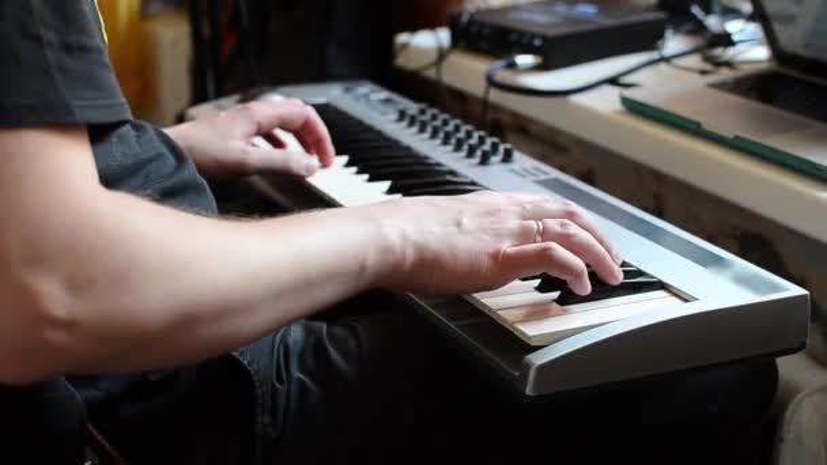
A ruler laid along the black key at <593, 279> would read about 0.09 m.
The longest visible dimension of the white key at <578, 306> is 0.13 m.
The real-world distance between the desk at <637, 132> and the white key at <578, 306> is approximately 0.40 m.
